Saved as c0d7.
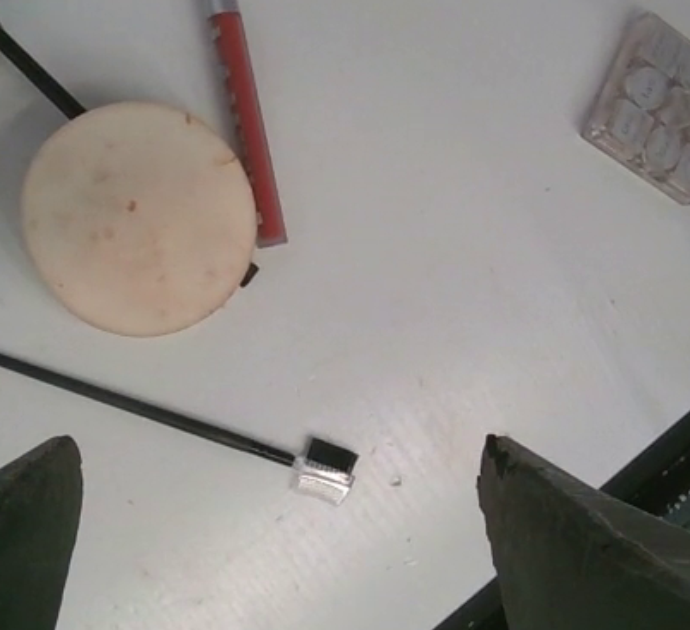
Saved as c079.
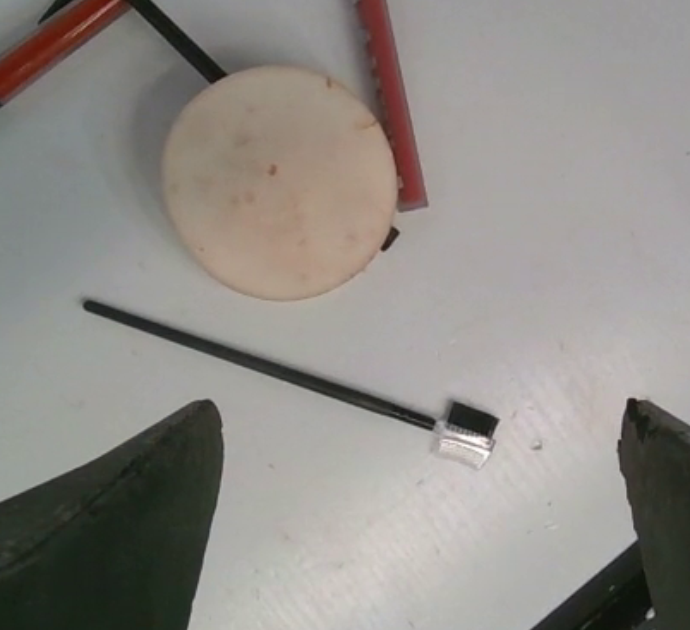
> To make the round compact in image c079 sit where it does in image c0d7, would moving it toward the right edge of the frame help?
No
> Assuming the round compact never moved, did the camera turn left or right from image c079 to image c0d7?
Right
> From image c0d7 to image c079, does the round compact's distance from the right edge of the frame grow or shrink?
Shrink
